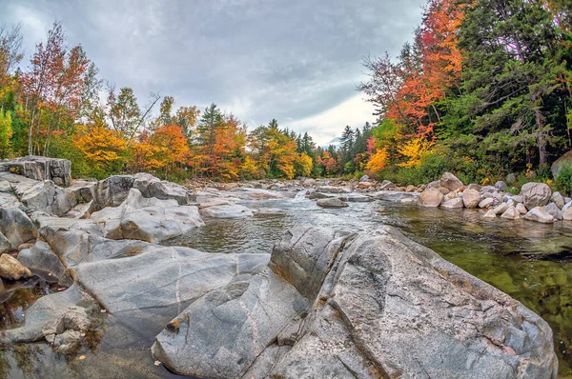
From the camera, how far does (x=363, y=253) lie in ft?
9.20

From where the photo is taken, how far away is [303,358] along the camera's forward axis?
7.47ft

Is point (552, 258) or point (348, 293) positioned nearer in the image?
point (348, 293)

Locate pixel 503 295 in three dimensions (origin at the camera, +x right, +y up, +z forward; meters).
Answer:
(2.10, -1.03, 2.77)

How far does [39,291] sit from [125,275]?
1782mm

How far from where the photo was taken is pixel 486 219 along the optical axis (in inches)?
432

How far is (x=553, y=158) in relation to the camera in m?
14.6

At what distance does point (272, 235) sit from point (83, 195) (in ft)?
28.6

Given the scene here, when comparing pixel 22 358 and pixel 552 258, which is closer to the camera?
pixel 22 358

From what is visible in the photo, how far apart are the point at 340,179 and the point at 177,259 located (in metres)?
44.3

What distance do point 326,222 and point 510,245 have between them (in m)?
5.86

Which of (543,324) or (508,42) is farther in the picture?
(508,42)

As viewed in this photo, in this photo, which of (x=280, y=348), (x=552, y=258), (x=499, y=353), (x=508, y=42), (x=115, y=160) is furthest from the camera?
(x=115, y=160)

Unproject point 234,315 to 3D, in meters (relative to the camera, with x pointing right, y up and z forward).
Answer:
(-0.62, -1.51, 3.44)

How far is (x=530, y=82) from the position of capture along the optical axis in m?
13.8

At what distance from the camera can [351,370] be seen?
221 cm

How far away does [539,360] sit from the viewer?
2.38 m

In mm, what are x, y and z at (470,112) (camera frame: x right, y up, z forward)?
(10513, 4374, 16375)

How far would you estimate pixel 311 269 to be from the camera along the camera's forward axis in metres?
3.62

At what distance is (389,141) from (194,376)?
31.0 meters

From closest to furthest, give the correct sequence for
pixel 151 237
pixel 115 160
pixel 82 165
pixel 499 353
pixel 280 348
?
pixel 499 353 < pixel 280 348 < pixel 151 237 < pixel 82 165 < pixel 115 160

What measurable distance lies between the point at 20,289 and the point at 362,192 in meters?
21.6

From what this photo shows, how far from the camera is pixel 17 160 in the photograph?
12602 millimetres
